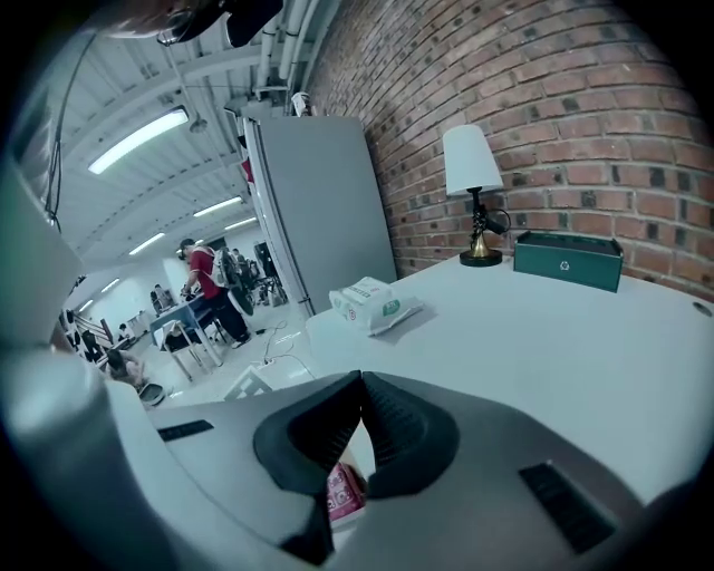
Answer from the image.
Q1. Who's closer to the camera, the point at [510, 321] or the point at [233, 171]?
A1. The point at [510, 321] is the nearer one.

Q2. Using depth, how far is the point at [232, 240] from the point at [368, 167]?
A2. I get 169.7 in.

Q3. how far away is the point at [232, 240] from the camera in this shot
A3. Its depth is about 140.1 in.

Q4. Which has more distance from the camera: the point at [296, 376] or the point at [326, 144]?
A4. Probably the point at [296, 376].

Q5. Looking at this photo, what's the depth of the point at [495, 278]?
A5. It's 13.4 in away.

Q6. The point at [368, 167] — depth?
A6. 29.9 in or so.

